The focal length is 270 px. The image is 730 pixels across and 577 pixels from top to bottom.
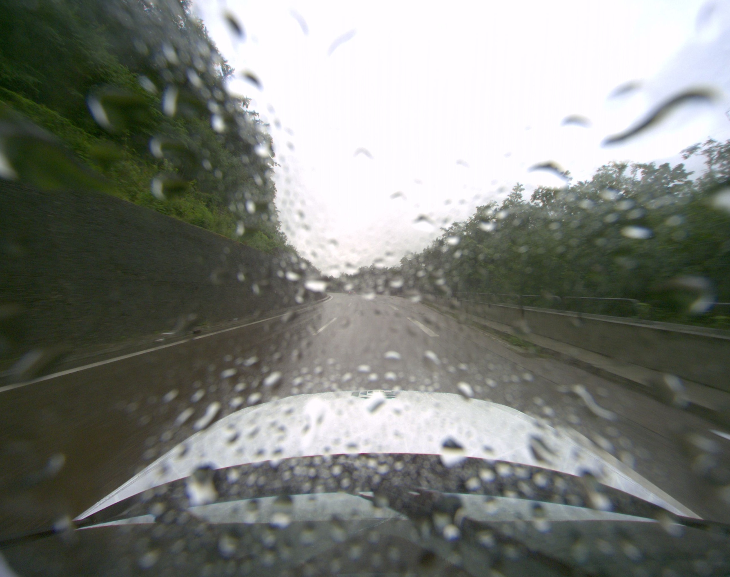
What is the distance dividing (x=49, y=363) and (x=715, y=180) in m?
15.9

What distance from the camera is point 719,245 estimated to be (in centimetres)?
684

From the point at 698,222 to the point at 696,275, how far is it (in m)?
1.69

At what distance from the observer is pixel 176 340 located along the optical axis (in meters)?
8.40

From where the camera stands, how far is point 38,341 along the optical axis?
248 inches

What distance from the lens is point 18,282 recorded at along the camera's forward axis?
6.25 metres

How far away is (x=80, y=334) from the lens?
7.13m

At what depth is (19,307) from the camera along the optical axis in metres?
6.12

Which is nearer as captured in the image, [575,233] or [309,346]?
[309,346]

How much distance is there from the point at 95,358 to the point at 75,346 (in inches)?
63.5

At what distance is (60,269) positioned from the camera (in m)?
7.17

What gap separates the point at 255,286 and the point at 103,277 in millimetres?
10821

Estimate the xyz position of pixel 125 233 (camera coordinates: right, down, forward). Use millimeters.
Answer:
(-8559, -1822, 9544)

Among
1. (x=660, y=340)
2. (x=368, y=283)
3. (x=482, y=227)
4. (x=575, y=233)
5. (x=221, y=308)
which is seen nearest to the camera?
(x=660, y=340)

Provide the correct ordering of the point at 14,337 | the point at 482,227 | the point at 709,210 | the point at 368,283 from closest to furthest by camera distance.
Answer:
1. the point at 14,337
2. the point at 709,210
3. the point at 482,227
4. the point at 368,283

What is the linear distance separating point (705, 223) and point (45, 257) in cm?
1709

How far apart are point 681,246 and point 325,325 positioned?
1195cm

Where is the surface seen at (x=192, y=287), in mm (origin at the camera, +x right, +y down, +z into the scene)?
(-7952, 20, 12251)

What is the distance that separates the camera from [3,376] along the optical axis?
504 cm

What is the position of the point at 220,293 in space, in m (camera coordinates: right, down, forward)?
(-7.94, 0.34, 14.46)

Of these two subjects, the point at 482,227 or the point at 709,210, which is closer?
the point at 709,210

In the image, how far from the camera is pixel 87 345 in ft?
23.3

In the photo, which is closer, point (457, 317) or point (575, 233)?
point (457, 317)
